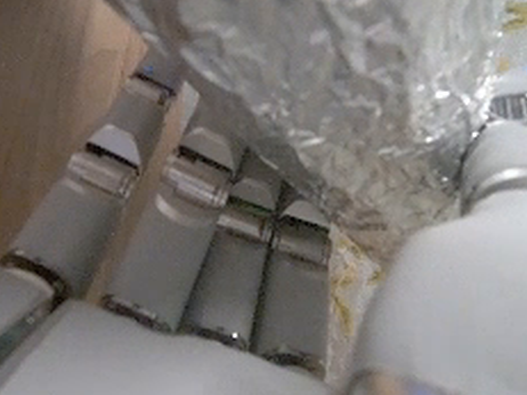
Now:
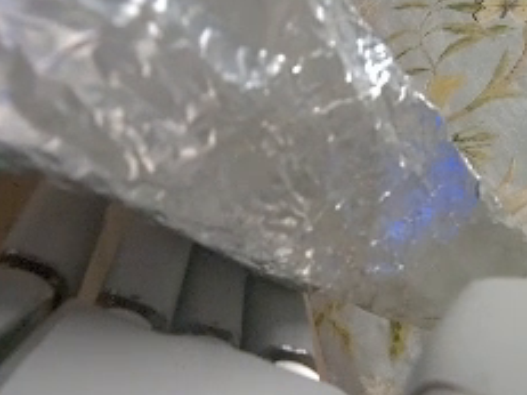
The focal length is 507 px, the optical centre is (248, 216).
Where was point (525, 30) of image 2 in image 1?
out of view
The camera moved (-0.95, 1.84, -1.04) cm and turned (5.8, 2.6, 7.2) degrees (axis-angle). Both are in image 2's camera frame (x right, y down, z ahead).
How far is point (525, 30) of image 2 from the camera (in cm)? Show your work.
In image 1: out of view, so can't triangulate
Depth by eye ≈ 53.7 cm
